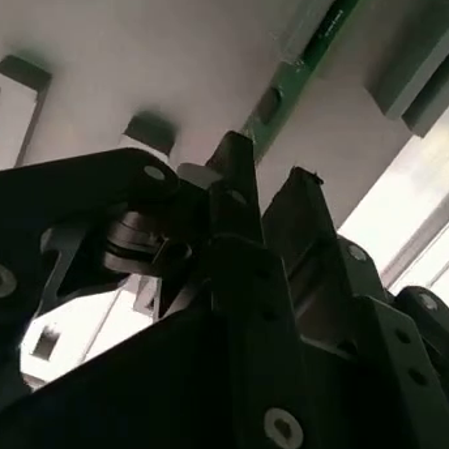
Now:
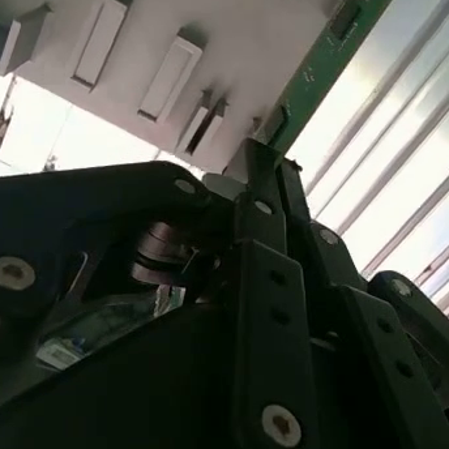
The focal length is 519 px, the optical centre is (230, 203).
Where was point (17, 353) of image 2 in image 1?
on the gripper
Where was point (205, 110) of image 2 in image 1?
hidden
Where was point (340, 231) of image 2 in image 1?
hidden
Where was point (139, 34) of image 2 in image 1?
[66, 127]
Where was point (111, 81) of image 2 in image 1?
hidden
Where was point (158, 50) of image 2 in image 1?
hidden
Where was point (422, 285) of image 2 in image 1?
out of view
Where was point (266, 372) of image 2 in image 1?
on the gripper
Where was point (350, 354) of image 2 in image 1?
on the gripper
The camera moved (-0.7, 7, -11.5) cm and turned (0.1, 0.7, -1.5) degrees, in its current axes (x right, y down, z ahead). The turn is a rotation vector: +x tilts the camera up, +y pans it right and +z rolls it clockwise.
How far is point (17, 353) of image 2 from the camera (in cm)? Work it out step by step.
Same point in image 1: it moves with the camera, so can't triangulate
Estimated depth ≈ 7.3 cm
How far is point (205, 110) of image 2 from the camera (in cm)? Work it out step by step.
Same point in image 1: hidden, so can't triangulate
Estimated depth ≈ 30.1 cm
